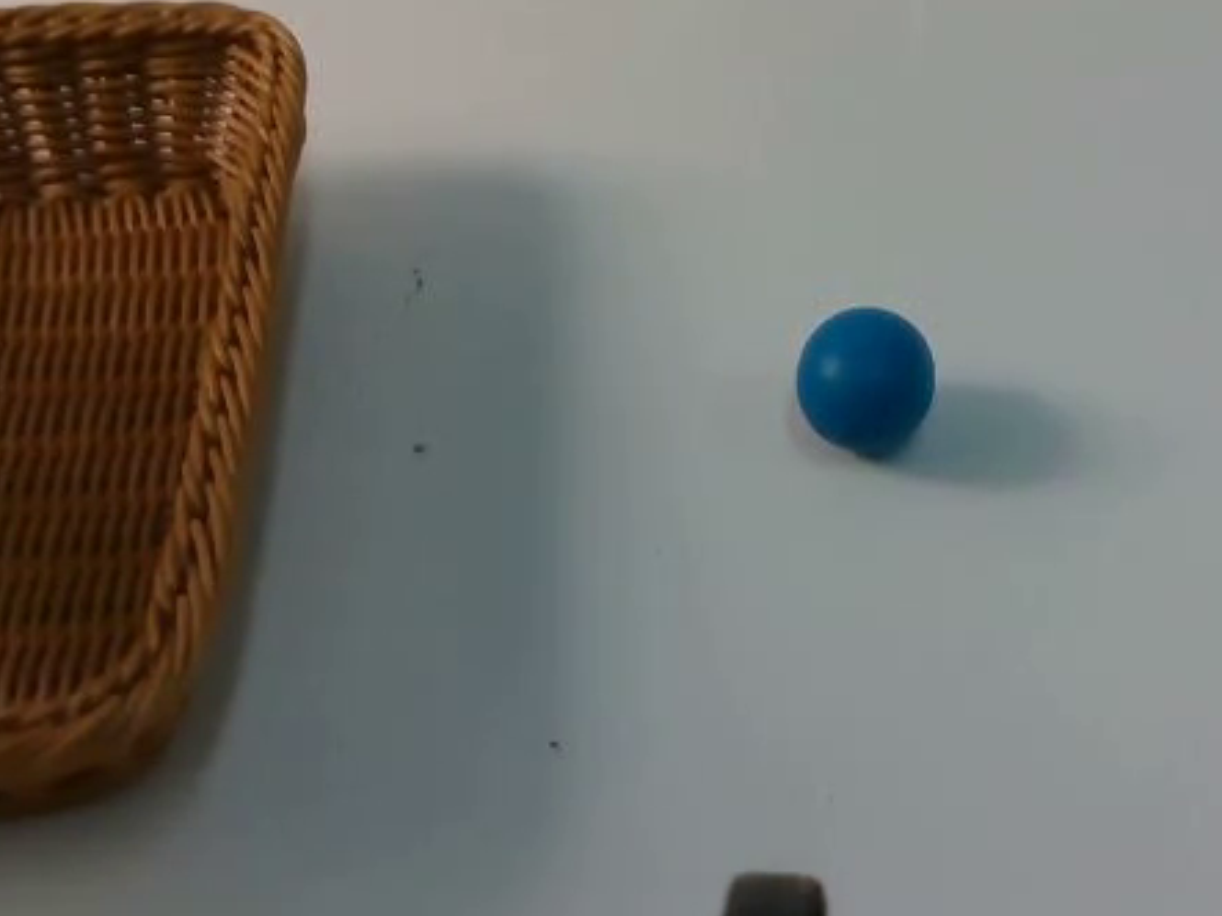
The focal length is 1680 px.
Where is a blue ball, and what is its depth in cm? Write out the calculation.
Location: (867, 360)
Edge pixels: (833, 443), (898, 315)
Size in pixels = √((898 − 833)² + (443 − 315)²) = 144 px
True size ≈ 4.1 cm
Distance = focal length × true size ÷ size in pixels = 1680 × 4.1 ÷ 144 = 47.8 cm
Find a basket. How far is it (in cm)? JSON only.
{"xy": [89, 158], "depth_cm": 54.4}
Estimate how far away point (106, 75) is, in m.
0.528
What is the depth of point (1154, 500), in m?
0.492
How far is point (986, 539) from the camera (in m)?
0.481
